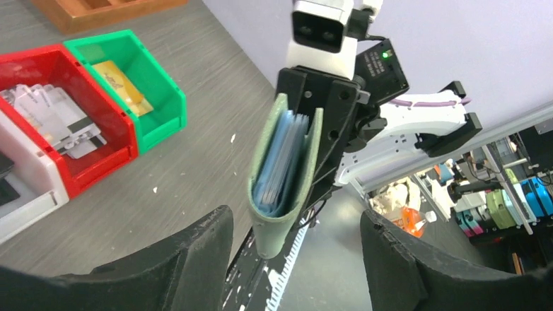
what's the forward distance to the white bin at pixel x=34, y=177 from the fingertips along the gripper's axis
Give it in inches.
Around 6.1 in forward.
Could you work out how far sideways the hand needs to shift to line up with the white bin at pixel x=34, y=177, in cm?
Roughly 32.8 cm to the left.
